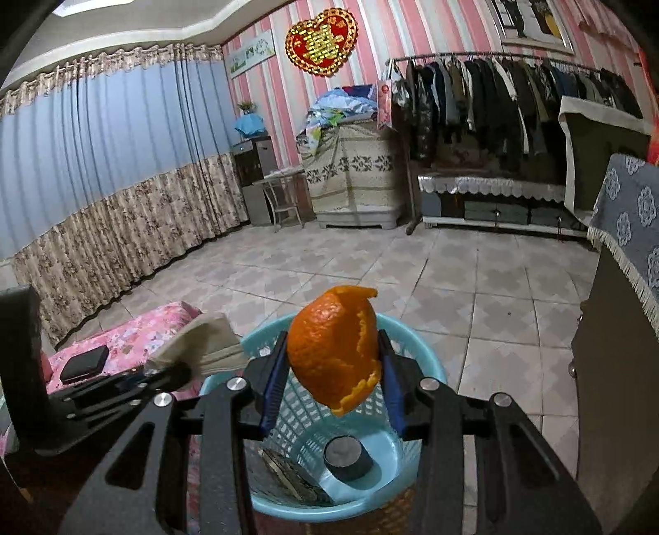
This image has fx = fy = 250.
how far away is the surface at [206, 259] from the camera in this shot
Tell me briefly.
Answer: Depth: 2.22 m.
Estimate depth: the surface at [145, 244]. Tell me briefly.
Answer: Approximately 2.07 m.
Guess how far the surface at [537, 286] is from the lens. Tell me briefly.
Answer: Maybe 0.96 m.
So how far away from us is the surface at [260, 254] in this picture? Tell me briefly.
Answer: 2.04 m.
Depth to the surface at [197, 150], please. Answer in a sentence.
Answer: The camera is 2.35 m from the surface at [197, 150].
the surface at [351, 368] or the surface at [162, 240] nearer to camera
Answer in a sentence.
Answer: It looks like the surface at [351, 368] is nearer.
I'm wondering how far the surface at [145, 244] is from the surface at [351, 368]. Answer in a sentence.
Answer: It comes to 2.75 m.
